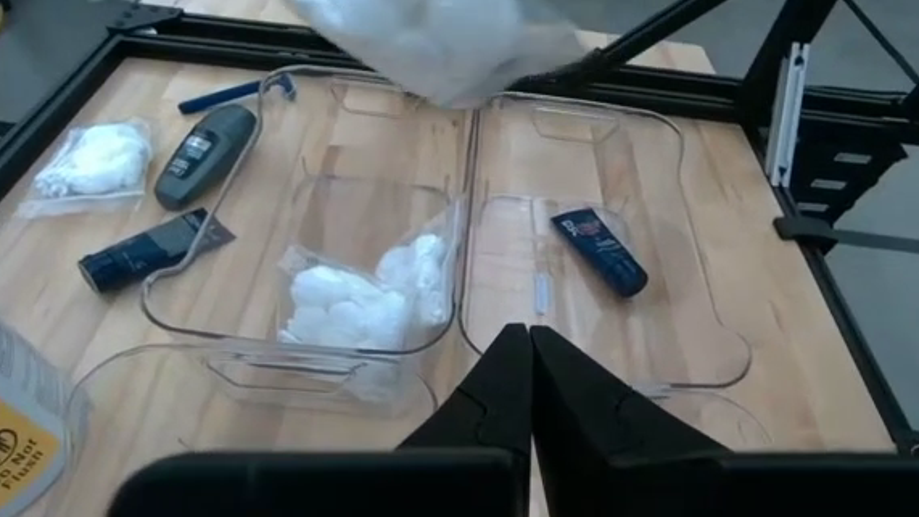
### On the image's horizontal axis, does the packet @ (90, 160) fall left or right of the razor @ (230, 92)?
left

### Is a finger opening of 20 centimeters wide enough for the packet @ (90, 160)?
yes

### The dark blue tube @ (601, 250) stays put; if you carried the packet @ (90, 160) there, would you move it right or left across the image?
right

